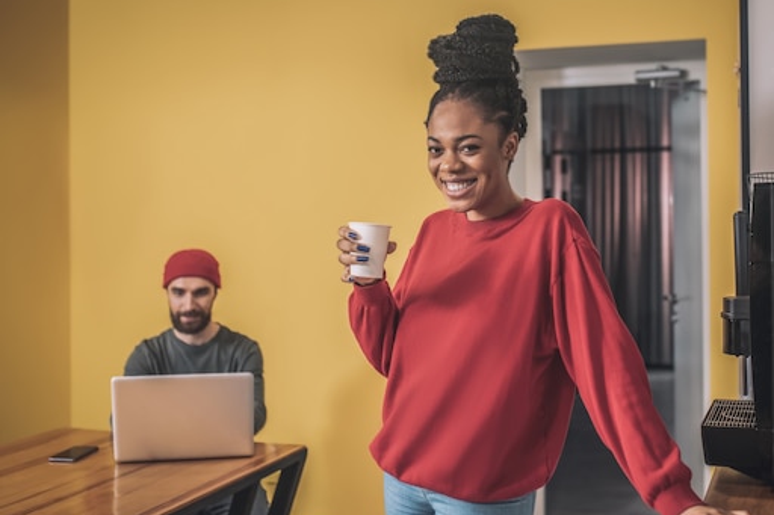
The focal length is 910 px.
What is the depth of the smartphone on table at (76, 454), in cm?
239.6
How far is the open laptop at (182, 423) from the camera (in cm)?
230.1
